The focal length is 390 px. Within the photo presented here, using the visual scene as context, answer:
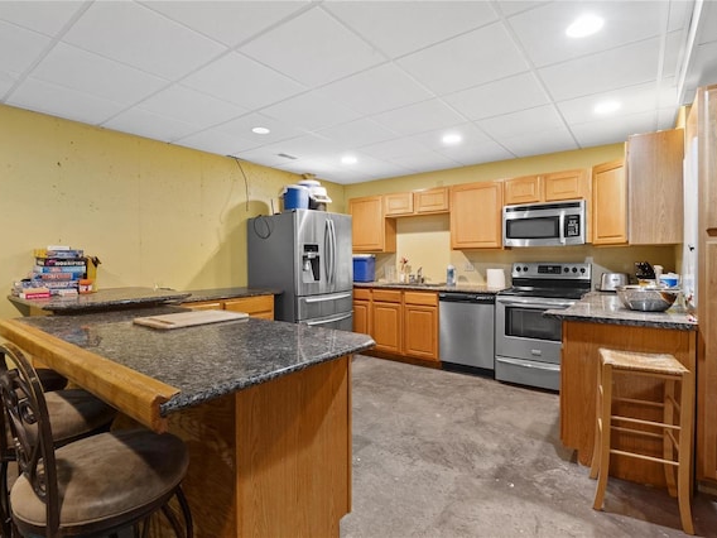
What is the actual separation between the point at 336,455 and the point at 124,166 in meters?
3.20

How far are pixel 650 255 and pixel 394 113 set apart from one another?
2.82 meters

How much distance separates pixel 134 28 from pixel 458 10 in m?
1.57

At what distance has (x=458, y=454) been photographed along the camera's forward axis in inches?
96.2

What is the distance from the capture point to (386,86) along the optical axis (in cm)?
257

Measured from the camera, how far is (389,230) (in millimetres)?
5281

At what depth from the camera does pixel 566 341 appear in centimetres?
234

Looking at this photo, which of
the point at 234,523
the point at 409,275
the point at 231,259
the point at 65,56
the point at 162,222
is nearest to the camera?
the point at 234,523

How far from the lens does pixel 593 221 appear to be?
3676 millimetres

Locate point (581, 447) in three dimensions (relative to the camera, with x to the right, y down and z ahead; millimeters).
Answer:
(1311, 1053, 2319)

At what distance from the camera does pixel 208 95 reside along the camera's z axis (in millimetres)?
2665

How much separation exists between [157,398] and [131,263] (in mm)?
3115

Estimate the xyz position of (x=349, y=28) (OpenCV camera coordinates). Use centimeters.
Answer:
(-5, -120, 194)

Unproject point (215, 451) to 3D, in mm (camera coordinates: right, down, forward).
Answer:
(-440, 559, 1188)

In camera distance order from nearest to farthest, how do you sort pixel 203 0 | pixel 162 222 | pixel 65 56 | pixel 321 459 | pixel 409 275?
pixel 321 459 < pixel 203 0 < pixel 65 56 < pixel 162 222 < pixel 409 275

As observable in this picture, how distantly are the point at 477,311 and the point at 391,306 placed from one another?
3.41 ft

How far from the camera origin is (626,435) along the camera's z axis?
2.12 meters

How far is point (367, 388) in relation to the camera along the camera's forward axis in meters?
3.67

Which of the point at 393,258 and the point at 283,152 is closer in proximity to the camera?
the point at 283,152

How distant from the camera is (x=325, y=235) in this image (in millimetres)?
4276

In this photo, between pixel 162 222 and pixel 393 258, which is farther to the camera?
pixel 393 258

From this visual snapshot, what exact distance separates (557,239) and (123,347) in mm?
3822

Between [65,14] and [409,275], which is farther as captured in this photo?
[409,275]
